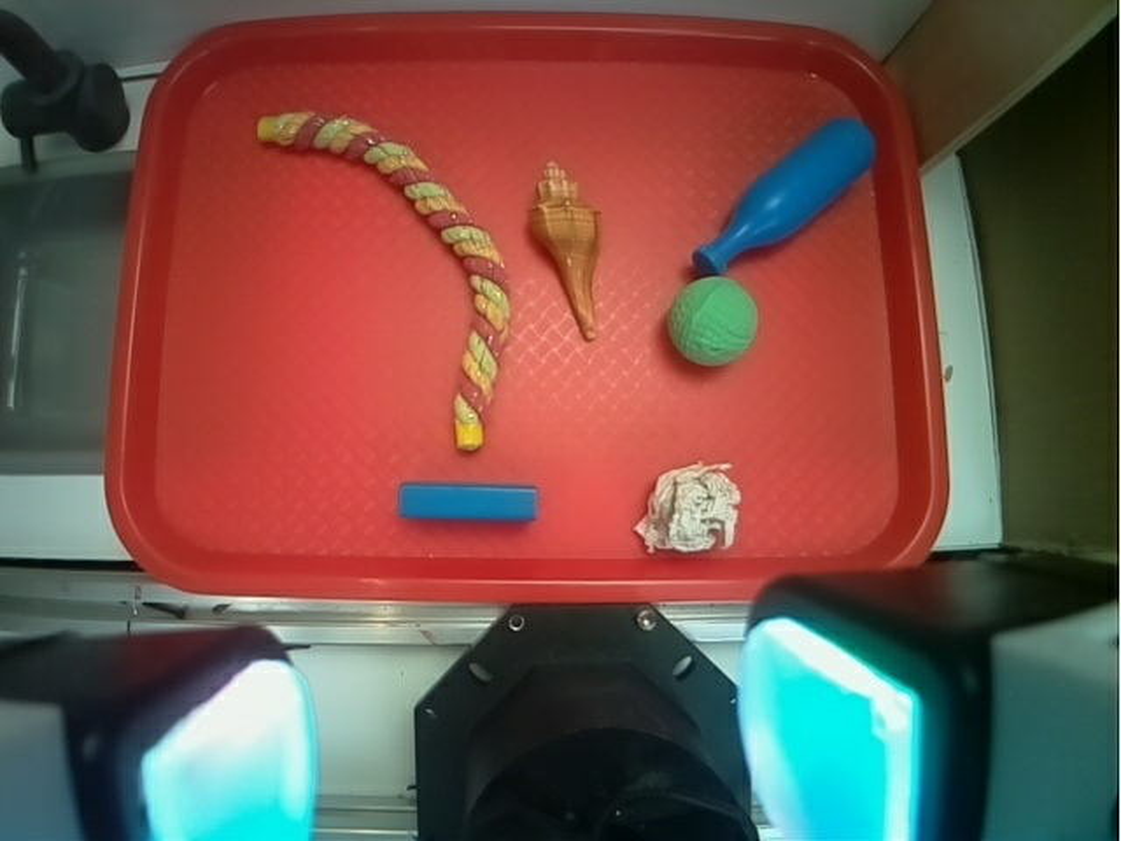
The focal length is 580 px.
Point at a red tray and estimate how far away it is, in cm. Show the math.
Pixel: (195, 528)
Edge pixels: (119, 308), (932, 308)
Span in pixels = 932 - 119 = 813 px
Real span ~ 41.6 cm
Depth = focal length * real span / span in pixels = 580 * 41.6 / 813 = 29.7 cm
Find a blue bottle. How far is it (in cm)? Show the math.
Pixel: (789, 195)
Edge pixels: (763, 173), (805, 225)
Span in pixels = sqrt((805 - 763)**2 + (225 - 173)**2) = 67 px
Real span ~ 3.3 cm
Depth = focal length * real span / span in pixels = 580 * 3.3 / 67 = 28.6 cm
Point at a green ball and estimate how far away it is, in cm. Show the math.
Pixel: (713, 319)
Edge pixels: (712, 277), (712, 367)
Span in pixels = 367 - 277 = 90 px
Real span ~ 4.1 cm
Depth = focal length * real span / span in pixels = 580 * 4.1 / 90 = 26.4 cm
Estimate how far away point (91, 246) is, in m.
0.302
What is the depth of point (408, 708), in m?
0.281
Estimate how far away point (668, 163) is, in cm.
30.3
